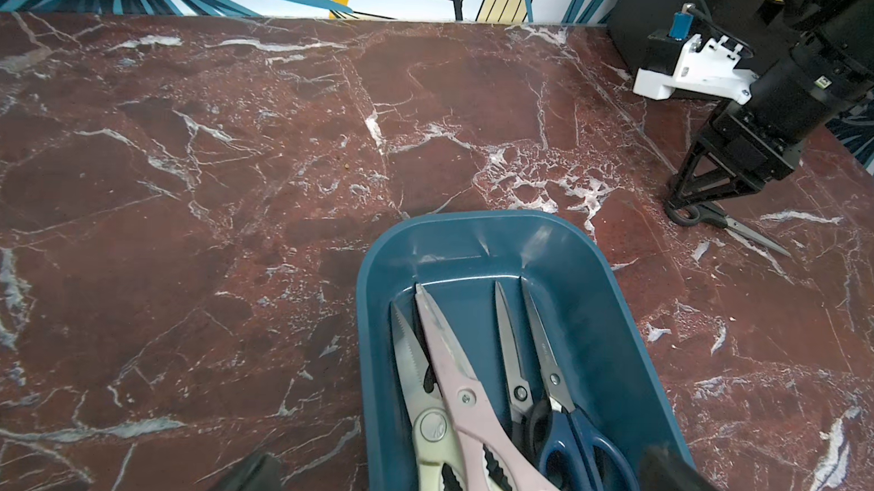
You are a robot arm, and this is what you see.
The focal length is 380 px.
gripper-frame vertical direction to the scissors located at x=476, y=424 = down
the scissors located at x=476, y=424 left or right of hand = right
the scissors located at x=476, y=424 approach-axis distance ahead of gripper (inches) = 3.6
